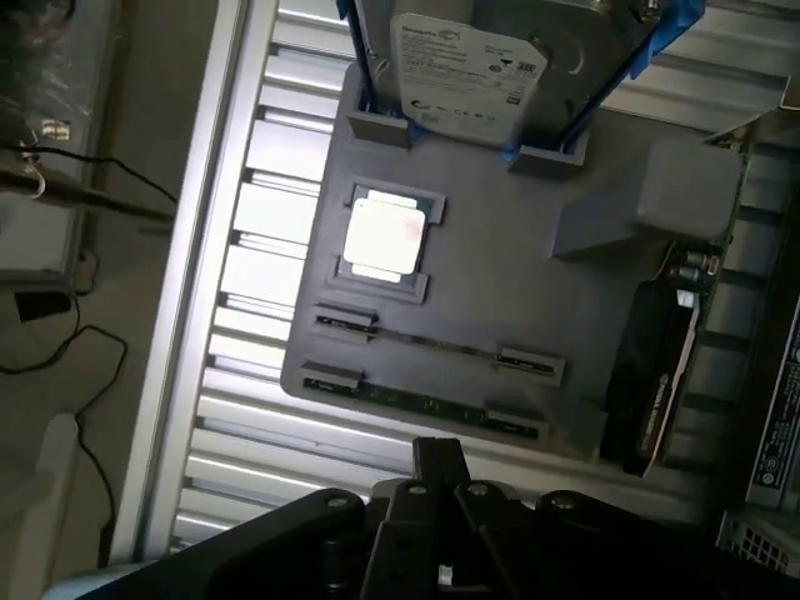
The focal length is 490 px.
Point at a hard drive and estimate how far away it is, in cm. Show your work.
Position in the image: (498, 74)
Endpoints: (369, 73), (626, 73)
Apparent span = 626 - 369 = 257 px
Actual span: about 11.3 cm
Depth = focal length * actual span / apparent span = 490 * 11.3 / 257 = 21.5 cm
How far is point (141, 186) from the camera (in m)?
1.15
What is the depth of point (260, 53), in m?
0.30
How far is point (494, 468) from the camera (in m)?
0.30
